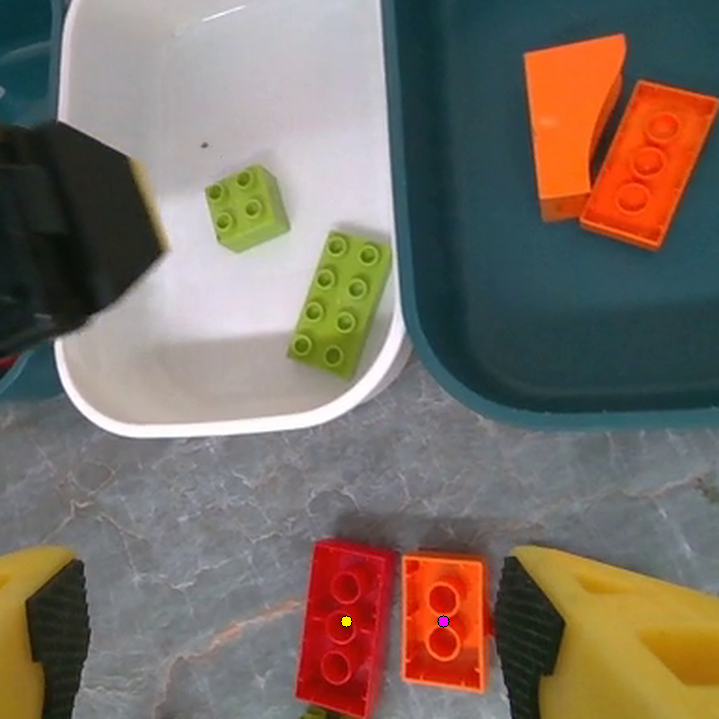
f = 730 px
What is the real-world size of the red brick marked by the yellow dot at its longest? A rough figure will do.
67 millimetres
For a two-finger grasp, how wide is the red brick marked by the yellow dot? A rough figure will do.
35 millimetres
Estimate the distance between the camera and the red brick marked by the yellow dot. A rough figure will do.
303 millimetres
